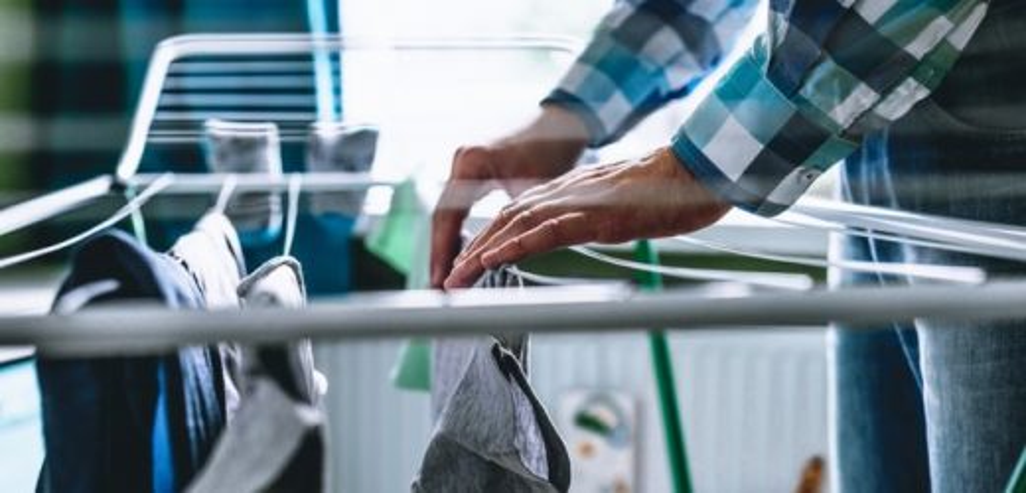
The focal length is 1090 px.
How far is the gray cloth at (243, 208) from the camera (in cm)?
116.9
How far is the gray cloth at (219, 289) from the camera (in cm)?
72.9
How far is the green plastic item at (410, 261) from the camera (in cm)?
123.8
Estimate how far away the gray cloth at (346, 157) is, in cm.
119.9
